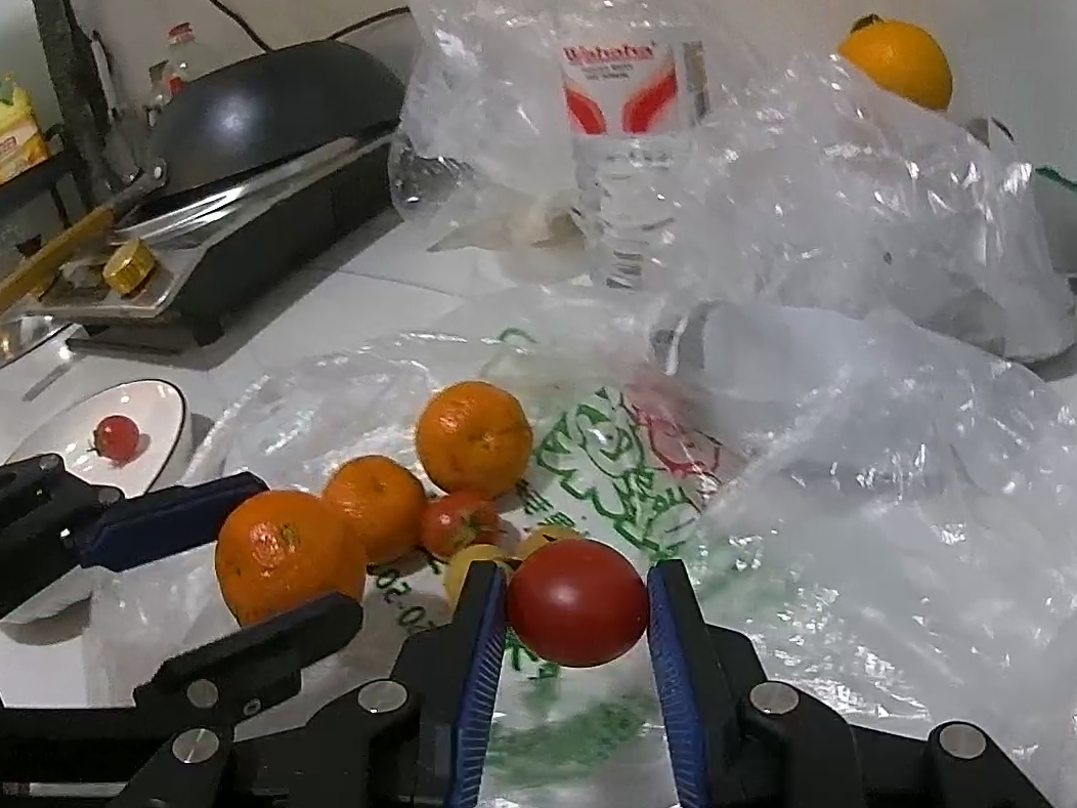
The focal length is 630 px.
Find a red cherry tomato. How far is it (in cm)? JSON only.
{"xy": [580, 608], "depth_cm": 11.1}
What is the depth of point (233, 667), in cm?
11.6
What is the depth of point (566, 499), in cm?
24.1
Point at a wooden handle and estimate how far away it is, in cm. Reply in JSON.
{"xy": [97, 220], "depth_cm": 42.6}
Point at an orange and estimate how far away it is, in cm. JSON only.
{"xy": [376, 493], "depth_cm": 21.2}
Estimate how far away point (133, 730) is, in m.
0.09
